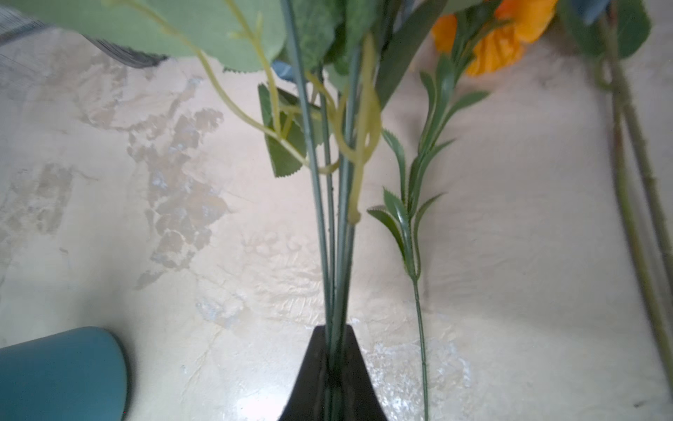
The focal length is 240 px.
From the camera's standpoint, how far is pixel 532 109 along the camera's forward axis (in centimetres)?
15.0

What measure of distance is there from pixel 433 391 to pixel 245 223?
17.0cm

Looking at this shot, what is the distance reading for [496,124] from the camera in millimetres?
155

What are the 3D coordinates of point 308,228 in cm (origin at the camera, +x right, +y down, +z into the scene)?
(-1.9, 1.5, 18.1)

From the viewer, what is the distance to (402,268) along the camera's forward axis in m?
0.16

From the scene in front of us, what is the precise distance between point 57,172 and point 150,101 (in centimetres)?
15.9

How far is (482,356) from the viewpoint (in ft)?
0.44

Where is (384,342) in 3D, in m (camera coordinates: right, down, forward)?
(0.033, 0.081, 0.151)

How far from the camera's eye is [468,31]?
0.457ft

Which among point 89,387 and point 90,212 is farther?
point 90,212

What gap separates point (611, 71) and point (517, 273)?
12.6 centimetres

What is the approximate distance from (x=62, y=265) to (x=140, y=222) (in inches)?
4.62

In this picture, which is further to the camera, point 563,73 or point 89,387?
point 89,387

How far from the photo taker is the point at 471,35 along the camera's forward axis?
14.1 centimetres

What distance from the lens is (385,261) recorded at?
0.525 feet

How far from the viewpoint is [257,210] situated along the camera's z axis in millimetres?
197

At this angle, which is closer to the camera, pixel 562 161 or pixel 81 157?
pixel 562 161

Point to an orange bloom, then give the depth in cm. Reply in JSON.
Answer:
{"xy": [498, 39], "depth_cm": 14.3}
